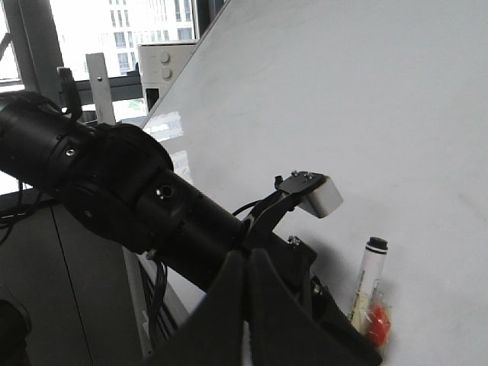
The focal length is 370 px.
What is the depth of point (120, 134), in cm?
25.7
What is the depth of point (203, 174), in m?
0.61
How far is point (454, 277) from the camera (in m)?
0.28
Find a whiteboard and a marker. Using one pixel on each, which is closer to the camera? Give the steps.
Whiteboard: pixel (363, 93), depth: about 44.5 cm
Marker: pixel (377, 247), depth: about 29.9 cm
Compare the depths: 29.9 < 44.5
Closer: marker
